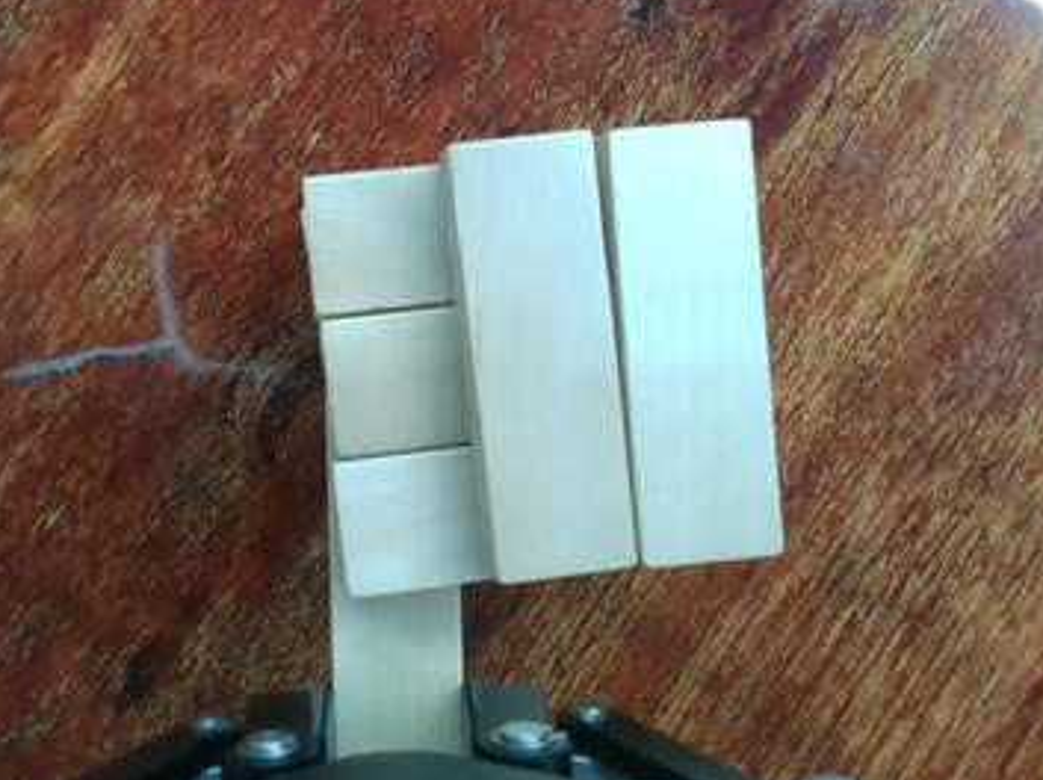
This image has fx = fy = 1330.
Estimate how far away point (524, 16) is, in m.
0.331
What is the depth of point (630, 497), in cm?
23.1
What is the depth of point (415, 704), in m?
0.250
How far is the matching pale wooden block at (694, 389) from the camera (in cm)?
22.8
